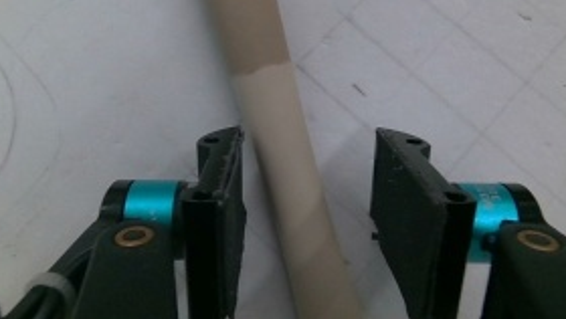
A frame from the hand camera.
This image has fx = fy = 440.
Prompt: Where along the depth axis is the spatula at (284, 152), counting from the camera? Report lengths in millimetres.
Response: 107 millimetres from the camera.

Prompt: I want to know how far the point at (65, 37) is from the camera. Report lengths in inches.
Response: The camera is 4.6 inches from the point at (65, 37).

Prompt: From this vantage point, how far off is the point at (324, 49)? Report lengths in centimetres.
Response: 11.9 centimetres from the camera.

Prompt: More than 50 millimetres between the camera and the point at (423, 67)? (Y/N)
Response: Y

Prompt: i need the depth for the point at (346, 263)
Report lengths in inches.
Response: 4.3 inches or so.

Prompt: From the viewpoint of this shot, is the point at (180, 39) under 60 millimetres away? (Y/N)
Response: N

